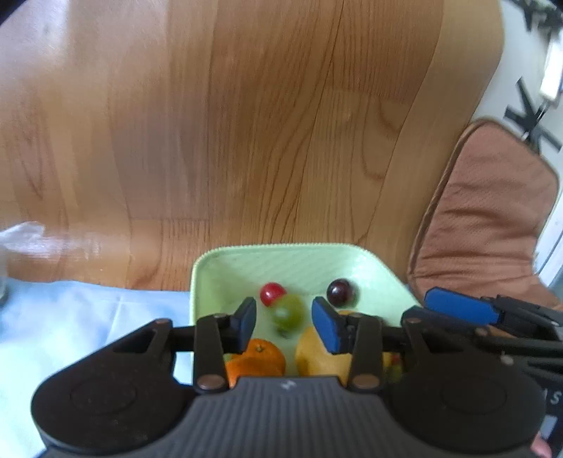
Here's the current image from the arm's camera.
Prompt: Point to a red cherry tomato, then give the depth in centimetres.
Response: (272, 292), 23 centimetres

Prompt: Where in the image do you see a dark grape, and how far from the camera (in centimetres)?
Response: (339, 291), 25 centimetres

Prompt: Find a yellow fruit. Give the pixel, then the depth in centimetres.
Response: (317, 352), 15 centimetres

